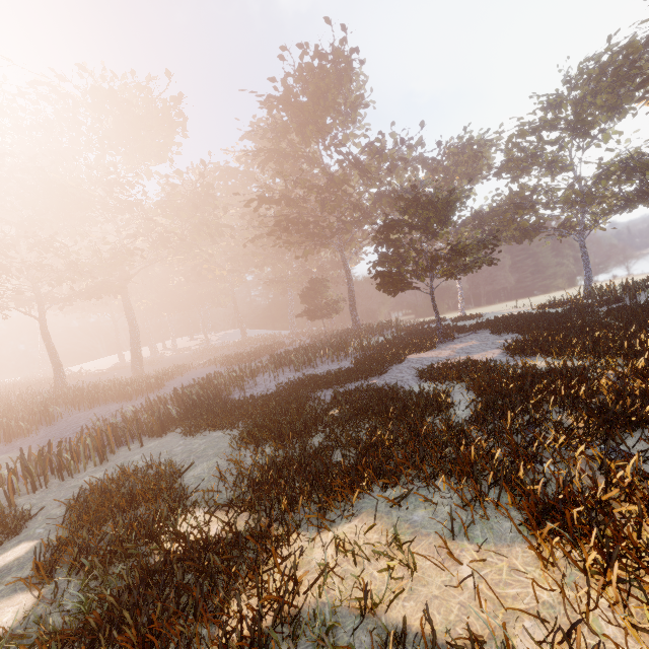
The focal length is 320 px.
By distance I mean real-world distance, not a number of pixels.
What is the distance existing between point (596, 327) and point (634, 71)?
24513 mm

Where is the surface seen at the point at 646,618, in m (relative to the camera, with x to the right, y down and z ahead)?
(2.71, 2.47, 2.73)

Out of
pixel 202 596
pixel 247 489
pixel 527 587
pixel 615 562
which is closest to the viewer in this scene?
pixel 615 562

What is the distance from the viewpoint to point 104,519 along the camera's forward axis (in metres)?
6.34

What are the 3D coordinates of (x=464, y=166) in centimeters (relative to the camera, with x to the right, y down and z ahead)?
(1527, -1714, 3528)

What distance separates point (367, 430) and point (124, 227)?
131ft

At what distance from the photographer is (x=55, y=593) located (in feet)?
15.5

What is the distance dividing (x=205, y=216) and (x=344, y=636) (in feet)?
139

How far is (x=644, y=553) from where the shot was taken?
119 inches

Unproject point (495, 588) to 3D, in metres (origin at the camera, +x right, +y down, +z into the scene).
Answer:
(1.73, 2.68, 3.29)

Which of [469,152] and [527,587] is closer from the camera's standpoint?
[527,587]

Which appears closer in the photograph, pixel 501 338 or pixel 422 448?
pixel 422 448

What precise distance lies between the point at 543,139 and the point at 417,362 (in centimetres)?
2606

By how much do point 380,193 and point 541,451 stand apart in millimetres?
26886

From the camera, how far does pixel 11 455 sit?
16406 millimetres

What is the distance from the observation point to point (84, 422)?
816 inches

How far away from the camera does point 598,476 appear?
4.61 m

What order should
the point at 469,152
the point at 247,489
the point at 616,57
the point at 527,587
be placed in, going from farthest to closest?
the point at 469,152
the point at 616,57
the point at 247,489
the point at 527,587

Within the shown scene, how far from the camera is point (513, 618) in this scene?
2971 millimetres

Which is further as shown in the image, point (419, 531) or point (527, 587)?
point (419, 531)

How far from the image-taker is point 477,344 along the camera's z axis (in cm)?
1585

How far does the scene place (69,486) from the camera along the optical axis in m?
9.12

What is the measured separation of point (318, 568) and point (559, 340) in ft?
37.9
